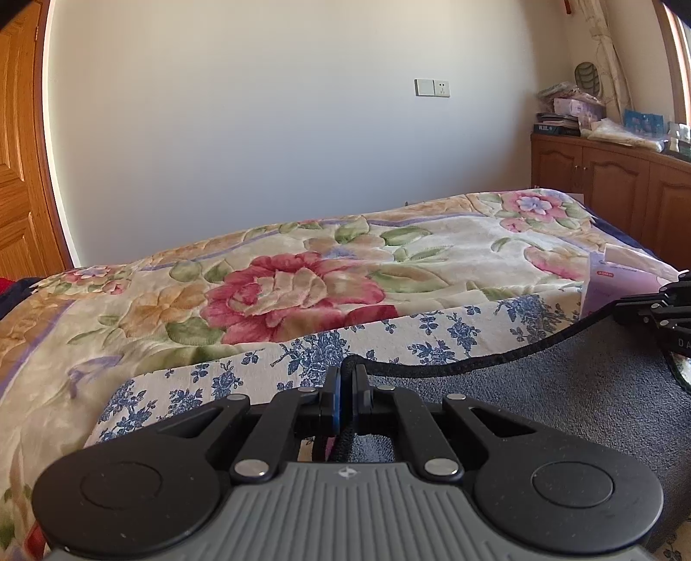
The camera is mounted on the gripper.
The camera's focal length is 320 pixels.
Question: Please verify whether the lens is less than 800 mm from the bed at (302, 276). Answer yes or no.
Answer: yes

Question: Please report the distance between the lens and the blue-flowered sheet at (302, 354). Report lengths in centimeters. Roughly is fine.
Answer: 28 cm

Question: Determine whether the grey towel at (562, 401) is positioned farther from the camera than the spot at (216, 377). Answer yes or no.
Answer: no

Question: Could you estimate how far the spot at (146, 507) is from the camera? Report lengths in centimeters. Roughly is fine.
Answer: 4 cm

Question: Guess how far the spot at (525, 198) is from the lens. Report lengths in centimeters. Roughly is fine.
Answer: 69 cm

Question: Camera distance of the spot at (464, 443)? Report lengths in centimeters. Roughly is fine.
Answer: 7 cm

